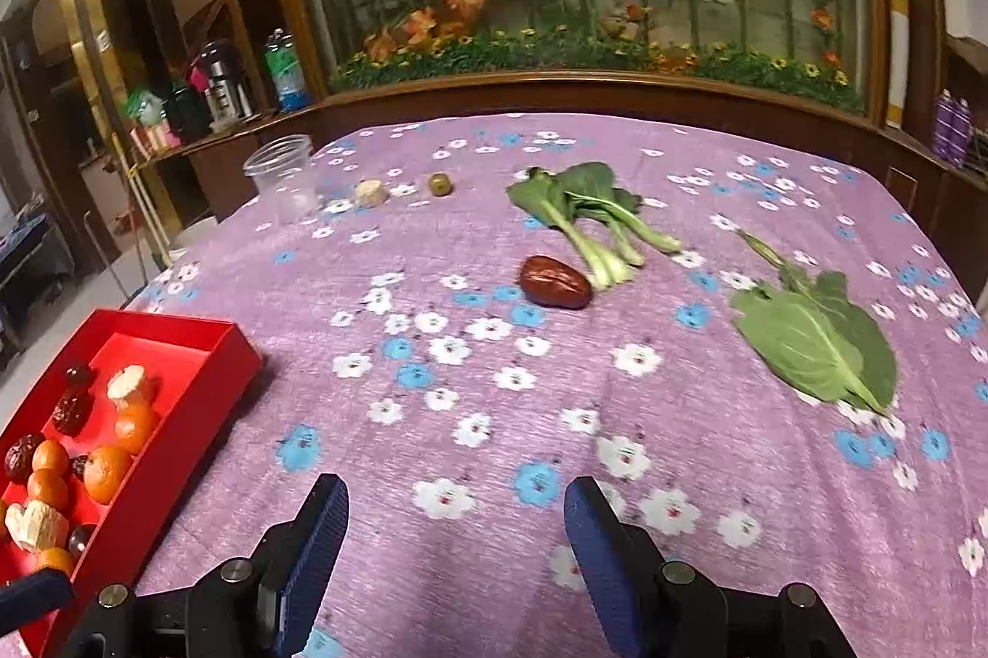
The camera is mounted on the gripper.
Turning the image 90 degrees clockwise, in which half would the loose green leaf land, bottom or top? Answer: bottom
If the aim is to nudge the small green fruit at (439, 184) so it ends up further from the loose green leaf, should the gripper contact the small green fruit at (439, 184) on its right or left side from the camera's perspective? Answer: right
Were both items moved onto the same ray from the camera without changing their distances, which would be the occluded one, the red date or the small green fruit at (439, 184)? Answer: the small green fruit
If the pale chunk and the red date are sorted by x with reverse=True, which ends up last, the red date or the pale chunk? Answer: the pale chunk
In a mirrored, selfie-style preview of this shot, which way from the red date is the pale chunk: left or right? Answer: right
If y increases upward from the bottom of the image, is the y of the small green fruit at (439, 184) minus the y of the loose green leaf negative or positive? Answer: positive
